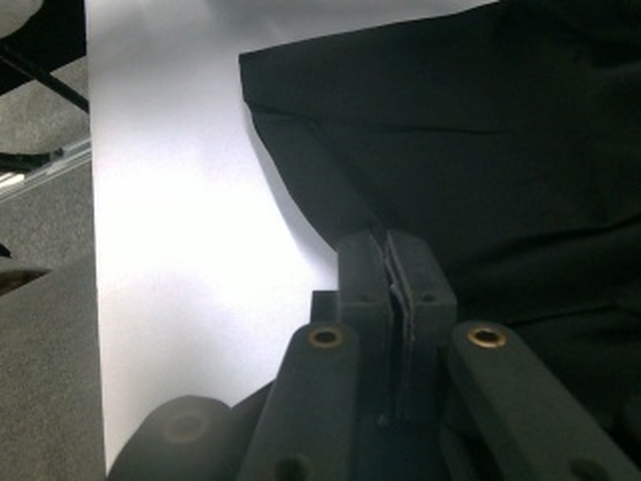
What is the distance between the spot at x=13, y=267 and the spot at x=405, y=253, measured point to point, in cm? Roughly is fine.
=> 34
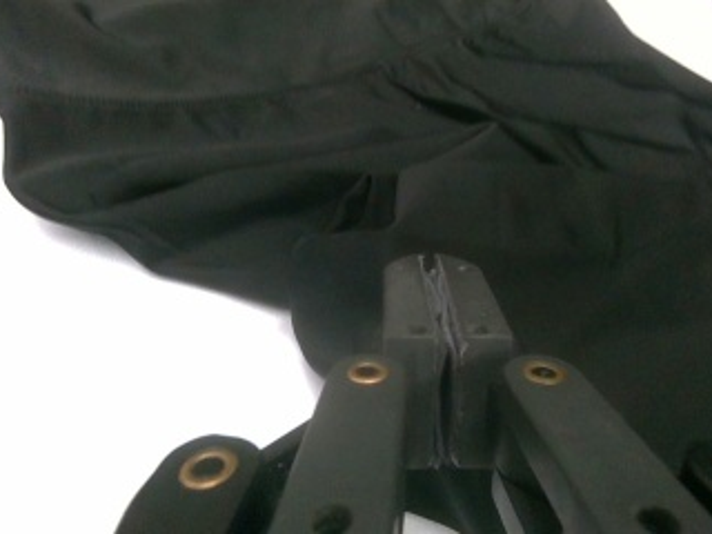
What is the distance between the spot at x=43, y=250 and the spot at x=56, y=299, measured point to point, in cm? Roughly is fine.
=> 2
